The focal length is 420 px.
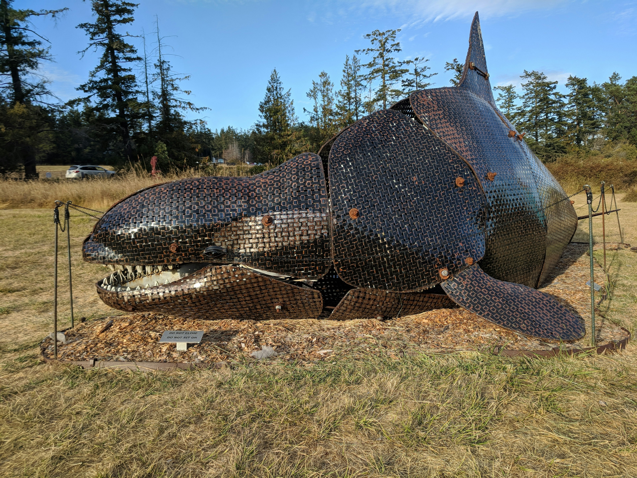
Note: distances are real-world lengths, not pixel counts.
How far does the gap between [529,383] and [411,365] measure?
3.04 ft

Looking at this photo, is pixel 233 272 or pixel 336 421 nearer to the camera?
pixel 336 421

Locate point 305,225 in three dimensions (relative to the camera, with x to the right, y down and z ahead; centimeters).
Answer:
(-12, -13, 390)

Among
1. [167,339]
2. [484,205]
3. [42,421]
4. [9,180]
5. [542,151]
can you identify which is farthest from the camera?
[542,151]

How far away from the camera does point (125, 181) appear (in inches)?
666

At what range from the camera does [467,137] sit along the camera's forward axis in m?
4.82

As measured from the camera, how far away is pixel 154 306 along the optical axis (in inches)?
153

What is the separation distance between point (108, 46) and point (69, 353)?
105 feet

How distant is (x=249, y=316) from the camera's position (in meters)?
4.27

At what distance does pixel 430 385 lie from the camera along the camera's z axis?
3.27 meters

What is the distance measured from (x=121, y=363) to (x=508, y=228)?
163 inches

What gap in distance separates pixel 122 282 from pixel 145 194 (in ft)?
3.01

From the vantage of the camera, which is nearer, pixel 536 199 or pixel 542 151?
pixel 536 199

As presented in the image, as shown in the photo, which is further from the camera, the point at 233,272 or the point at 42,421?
the point at 233,272

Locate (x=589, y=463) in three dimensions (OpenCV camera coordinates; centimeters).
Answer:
(159, 132, 244)

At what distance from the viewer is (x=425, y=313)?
4.65 metres

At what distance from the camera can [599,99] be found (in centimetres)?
4706

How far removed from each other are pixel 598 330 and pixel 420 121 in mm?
2922

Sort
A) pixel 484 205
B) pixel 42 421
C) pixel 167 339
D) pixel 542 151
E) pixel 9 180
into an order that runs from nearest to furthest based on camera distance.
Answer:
pixel 42 421, pixel 167 339, pixel 484 205, pixel 9 180, pixel 542 151

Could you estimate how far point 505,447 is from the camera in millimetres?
2594

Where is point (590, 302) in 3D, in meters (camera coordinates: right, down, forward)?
(3.46, 0.81, 5.29)

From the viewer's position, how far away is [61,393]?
3170 mm

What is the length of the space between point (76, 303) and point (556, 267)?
753 cm
